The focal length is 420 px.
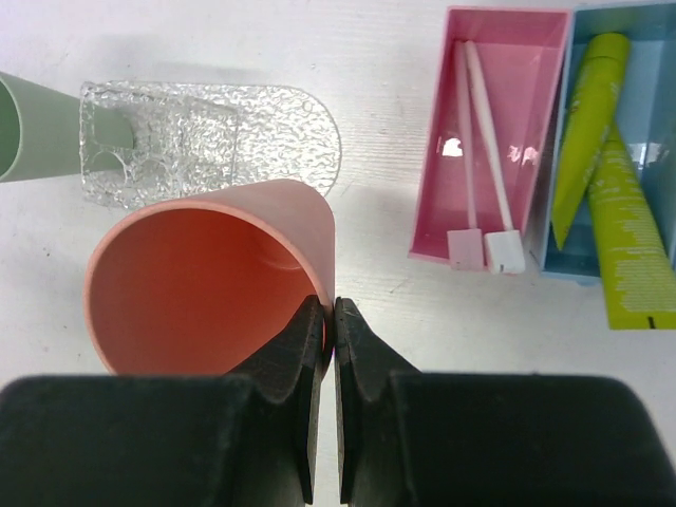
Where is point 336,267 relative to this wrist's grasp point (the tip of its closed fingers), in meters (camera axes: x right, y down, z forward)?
(0.003, -0.004, 0.244)

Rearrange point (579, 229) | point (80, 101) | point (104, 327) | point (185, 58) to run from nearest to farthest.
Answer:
point (104, 327) < point (579, 229) < point (80, 101) < point (185, 58)

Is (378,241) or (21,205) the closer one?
(378,241)

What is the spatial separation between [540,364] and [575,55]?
24.8 cm

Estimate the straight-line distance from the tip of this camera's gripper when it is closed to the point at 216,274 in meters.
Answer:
0.08

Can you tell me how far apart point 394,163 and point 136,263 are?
25.3 cm

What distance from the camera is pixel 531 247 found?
0.29 meters

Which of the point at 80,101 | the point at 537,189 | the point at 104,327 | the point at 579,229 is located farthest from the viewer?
the point at 80,101

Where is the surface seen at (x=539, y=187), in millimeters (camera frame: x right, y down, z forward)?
(144, -46, 294)

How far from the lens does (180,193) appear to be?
0.42 m

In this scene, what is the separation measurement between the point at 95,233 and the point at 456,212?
0.39 metres

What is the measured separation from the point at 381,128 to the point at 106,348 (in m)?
0.28

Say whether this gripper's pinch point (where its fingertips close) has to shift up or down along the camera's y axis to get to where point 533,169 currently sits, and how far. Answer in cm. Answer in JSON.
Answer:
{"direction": "up", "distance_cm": 7.2}

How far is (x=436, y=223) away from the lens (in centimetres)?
35.5

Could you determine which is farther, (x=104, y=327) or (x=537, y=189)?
(x=537, y=189)

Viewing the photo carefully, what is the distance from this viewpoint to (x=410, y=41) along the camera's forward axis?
33.9 cm

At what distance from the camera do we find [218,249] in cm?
21.1

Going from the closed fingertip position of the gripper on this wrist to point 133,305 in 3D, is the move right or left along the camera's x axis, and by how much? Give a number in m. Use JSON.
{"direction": "left", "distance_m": 0.075}

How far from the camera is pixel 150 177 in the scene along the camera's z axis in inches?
16.90

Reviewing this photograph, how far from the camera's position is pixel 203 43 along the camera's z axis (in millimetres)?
388

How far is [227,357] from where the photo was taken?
0.18 meters

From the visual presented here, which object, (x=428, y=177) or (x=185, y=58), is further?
(x=185, y=58)

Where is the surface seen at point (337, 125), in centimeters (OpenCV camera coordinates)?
(0.1, -11.2, 36.8)

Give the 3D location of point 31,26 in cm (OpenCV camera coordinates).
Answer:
(-32.4, -23.9, 43.7)

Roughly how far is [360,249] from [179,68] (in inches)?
9.78

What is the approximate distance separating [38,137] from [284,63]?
207 millimetres

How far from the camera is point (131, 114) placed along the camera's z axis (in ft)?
1.38
